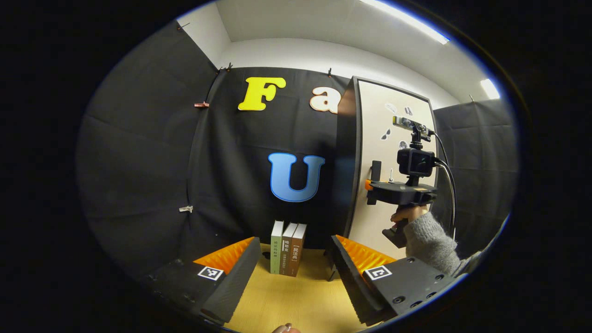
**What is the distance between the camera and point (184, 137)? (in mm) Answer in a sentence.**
Point (184, 137) is at a depth of 596mm.

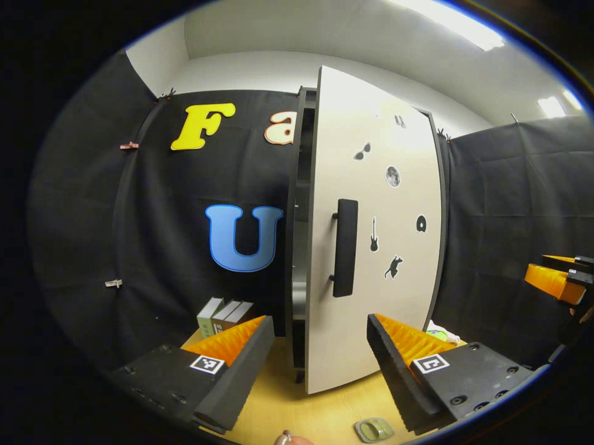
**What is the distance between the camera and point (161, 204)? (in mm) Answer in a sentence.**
Point (161, 204) is at a depth of 708mm.

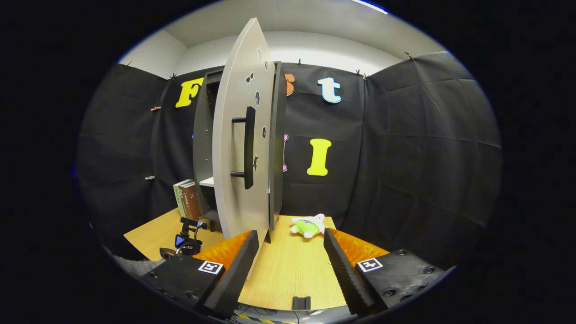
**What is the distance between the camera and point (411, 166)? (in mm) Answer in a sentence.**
Point (411, 166) is at a depth of 616mm.

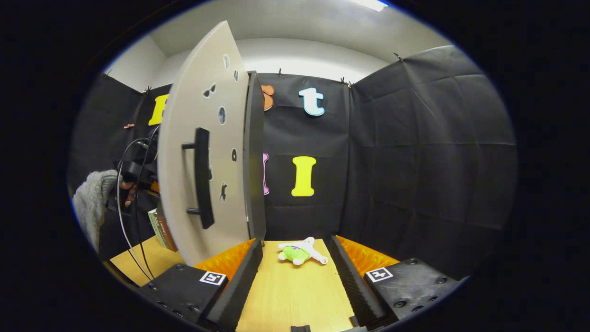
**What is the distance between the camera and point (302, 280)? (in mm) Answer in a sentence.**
Point (302, 280) is at a depth of 489mm.

